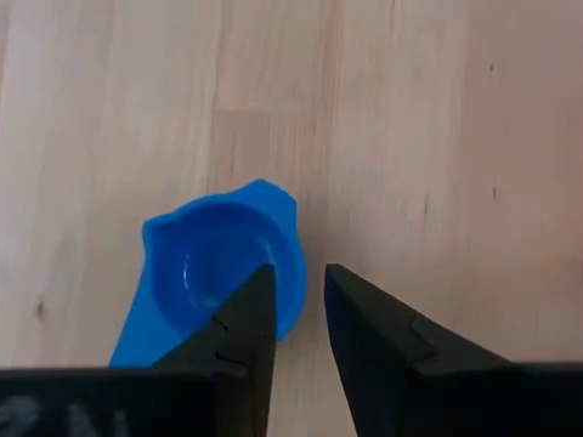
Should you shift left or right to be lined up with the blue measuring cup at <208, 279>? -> left
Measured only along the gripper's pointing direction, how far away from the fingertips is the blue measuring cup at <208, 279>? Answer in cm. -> 3.4 cm
